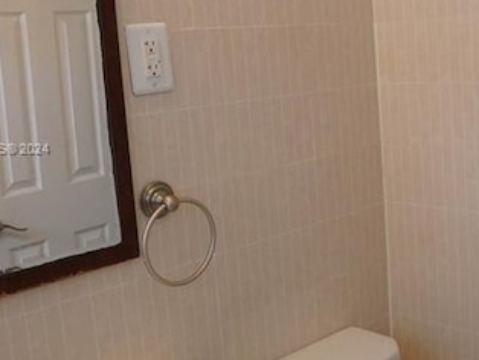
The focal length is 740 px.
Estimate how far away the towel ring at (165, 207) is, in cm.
138.0
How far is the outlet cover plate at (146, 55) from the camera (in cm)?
136.0
